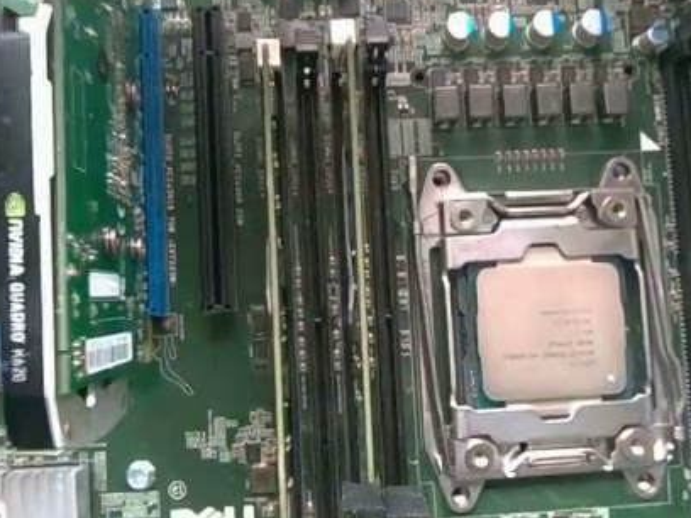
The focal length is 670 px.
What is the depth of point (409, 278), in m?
0.202
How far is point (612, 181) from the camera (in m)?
0.205
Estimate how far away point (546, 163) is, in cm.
20.6
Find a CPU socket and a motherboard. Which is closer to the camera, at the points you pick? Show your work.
CPU socket: pixel (551, 368), depth ≈ 19.5 cm
Motherboard: pixel (114, 92), depth ≈ 16.4 cm
Compare the depths: 16.4 < 19.5
Answer: motherboard
